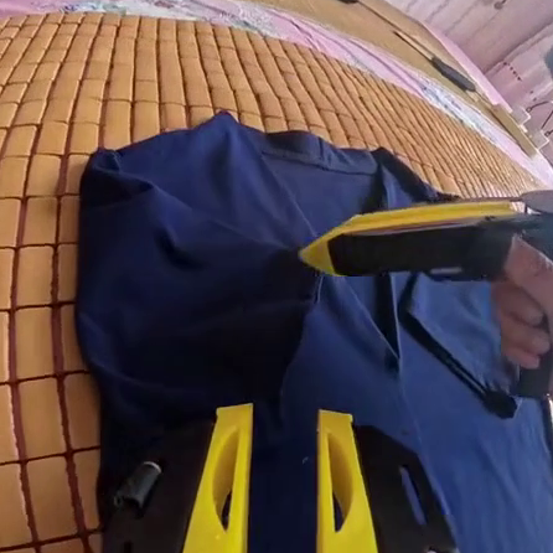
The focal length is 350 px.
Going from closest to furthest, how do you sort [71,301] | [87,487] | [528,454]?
[87,487] < [71,301] < [528,454]

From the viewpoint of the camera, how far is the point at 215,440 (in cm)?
9.3

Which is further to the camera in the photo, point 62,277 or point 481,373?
point 481,373

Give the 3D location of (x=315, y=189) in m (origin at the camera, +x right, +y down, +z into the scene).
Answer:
(0.035, -0.083, 0.332)

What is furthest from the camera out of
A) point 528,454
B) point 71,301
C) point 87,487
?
point 528,454

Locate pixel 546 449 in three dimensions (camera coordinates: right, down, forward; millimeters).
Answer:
(330, 178, 307)

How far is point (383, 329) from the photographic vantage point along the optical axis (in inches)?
10.85

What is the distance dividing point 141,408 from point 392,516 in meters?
0.15

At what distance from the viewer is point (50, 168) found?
248 millimetres

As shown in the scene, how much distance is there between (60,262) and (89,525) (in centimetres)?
16.3

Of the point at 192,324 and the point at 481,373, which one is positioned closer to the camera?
the point at 192,324

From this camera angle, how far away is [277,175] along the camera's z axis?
1.037 feet

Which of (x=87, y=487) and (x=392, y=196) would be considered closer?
(x=87, y=487)

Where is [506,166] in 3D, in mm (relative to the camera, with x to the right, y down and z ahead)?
(577, -332, 809)

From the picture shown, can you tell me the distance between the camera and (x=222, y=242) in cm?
24.6

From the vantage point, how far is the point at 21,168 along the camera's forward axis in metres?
0.24

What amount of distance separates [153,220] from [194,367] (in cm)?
10.2

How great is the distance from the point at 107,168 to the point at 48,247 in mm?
72

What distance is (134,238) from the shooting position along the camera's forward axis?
0.22 m

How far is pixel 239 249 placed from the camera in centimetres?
24.7

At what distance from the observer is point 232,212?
268 millimetres

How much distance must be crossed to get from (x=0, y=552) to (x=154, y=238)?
0.21m

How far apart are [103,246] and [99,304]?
0.04 metres
